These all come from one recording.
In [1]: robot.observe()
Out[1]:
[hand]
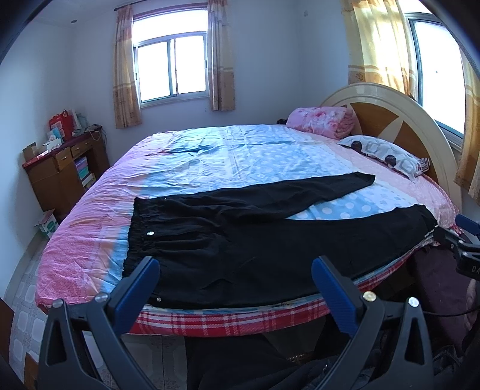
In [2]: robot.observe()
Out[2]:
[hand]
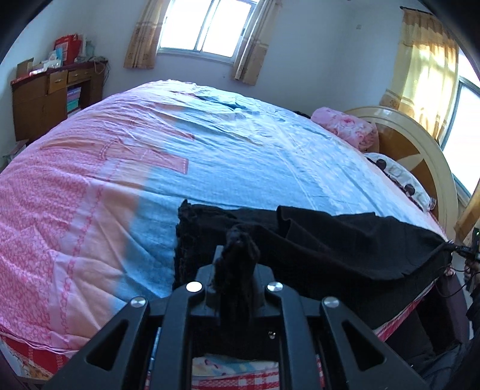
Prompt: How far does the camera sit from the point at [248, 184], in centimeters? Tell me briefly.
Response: It's roughly 28 cm from the lens.

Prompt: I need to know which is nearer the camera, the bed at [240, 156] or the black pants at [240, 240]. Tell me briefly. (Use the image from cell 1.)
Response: The black pants is in front.

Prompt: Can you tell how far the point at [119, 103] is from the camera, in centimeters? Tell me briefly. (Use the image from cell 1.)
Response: About 176 cm.

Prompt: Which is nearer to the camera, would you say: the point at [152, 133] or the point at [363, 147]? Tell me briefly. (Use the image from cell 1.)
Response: It looks like the point at [363, 147] is nearer.

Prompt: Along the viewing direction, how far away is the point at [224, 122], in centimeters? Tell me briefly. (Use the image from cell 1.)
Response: 230 cm or so.

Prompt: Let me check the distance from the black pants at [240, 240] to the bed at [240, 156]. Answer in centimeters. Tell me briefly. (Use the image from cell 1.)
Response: 56 cm or so.

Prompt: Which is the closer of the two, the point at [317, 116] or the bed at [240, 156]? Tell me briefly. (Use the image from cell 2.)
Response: the bed at [240, 156]

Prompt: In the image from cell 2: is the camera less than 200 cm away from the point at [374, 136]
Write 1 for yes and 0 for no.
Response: 1

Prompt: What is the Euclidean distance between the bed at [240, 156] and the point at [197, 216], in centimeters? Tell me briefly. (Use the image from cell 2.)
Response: 23 cm

